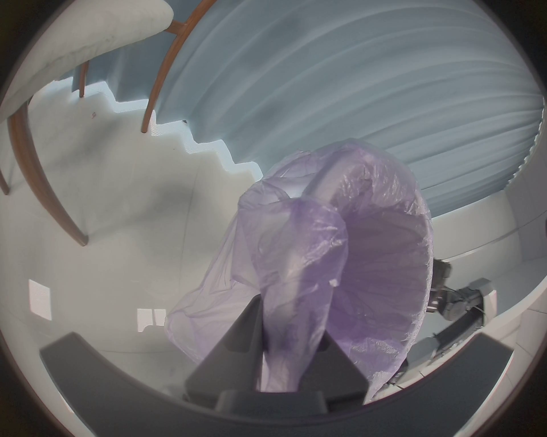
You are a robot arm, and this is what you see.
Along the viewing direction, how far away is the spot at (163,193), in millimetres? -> 421 millimetres
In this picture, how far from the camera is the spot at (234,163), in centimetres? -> 73.7 centimetres
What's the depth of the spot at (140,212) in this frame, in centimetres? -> 35.1 centimetres
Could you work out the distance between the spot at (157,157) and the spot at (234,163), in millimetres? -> 385 millimetres
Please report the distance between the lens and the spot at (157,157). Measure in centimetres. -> 42.1 centimetres
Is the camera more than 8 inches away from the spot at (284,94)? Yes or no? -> yes
